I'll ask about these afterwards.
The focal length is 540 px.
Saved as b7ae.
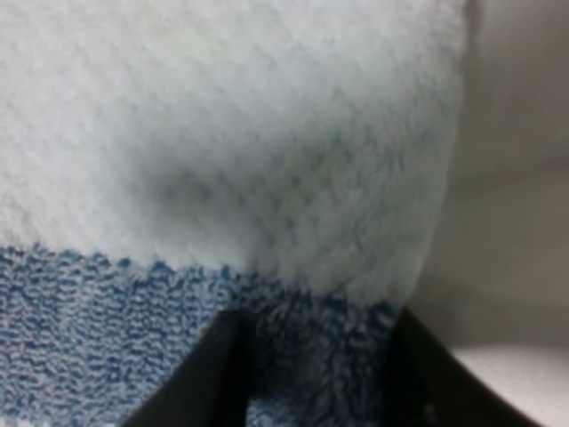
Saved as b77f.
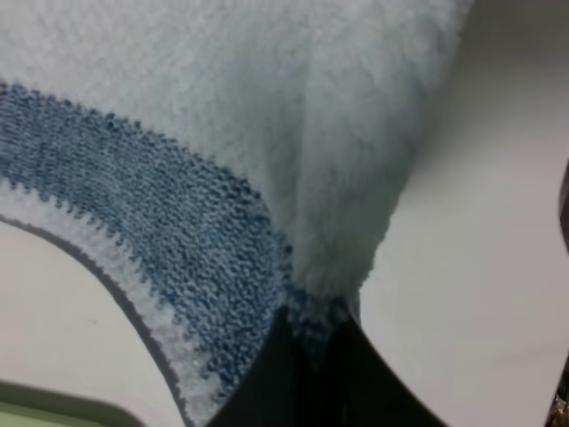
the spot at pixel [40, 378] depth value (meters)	0.287
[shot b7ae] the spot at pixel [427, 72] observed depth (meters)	0.104
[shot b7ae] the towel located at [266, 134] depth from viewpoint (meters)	0.113
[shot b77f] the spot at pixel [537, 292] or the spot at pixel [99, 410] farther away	spot at pixel [99, 410]
